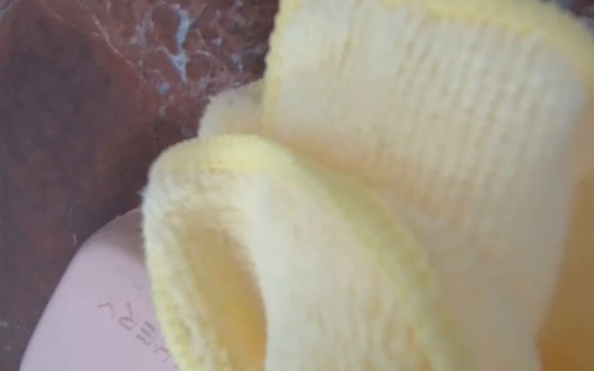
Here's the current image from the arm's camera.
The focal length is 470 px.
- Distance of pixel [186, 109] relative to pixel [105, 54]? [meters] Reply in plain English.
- A straight line from pixel [105, 54] to pixel [186, 109] would be 0.026 m long.
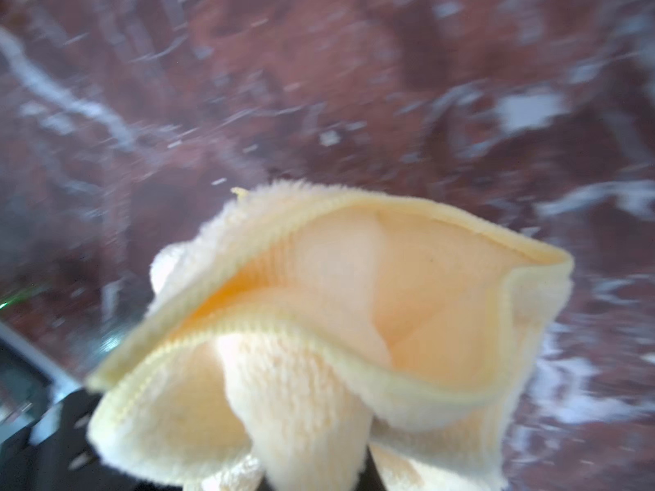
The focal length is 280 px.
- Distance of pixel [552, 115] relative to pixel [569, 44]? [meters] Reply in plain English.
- A straight line from pixel [569, 44] to pixel [552, 115] would be 0.022 m long.
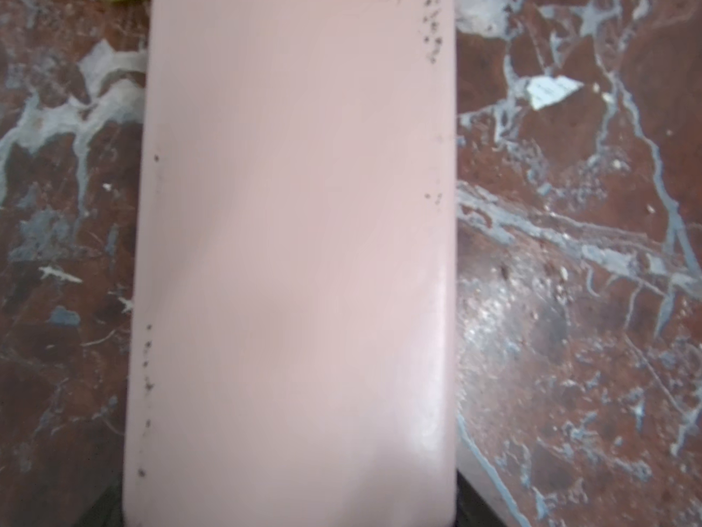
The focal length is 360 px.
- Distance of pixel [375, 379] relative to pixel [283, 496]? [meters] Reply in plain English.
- A straight line from pixel [283, 496] to pixel [375, 379] would be 0.028 m long.
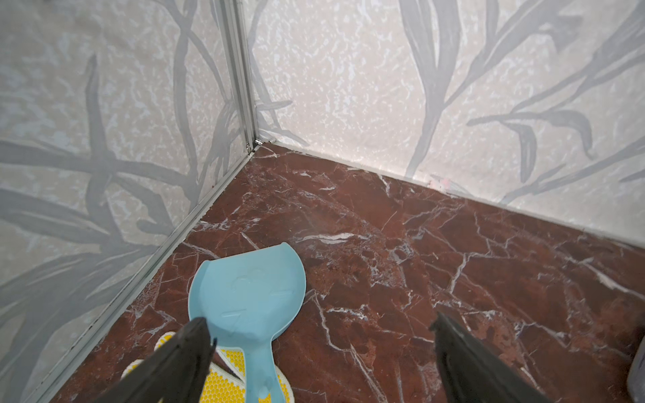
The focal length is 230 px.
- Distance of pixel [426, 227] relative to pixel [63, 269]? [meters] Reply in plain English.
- A straight line from pixel [63, 269] to pixel [426, 227] would be 0.522 m long.
